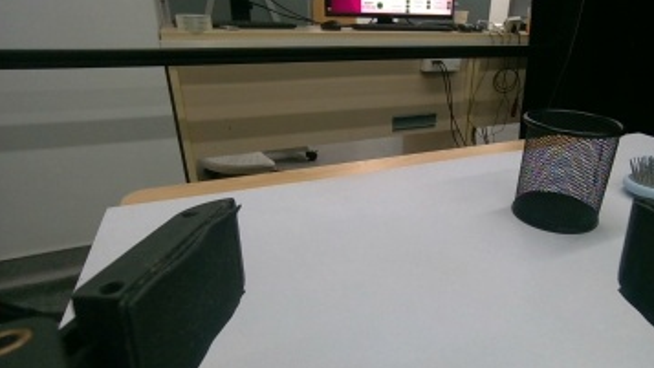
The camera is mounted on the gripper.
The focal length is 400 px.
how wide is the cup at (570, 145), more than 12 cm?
nope
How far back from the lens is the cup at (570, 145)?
33.6 cm
